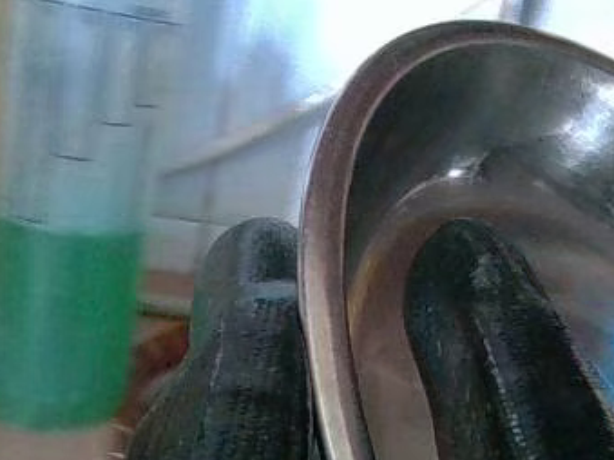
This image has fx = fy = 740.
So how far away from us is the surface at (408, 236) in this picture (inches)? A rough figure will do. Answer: 6 inches
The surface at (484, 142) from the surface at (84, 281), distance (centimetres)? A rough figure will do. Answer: 16 centimetres
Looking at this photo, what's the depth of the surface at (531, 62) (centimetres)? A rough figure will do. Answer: 16 centimetres
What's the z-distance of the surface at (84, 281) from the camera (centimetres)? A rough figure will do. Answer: 26 centimetres
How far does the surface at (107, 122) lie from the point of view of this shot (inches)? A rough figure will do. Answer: 10 inches
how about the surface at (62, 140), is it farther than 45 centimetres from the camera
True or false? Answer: false
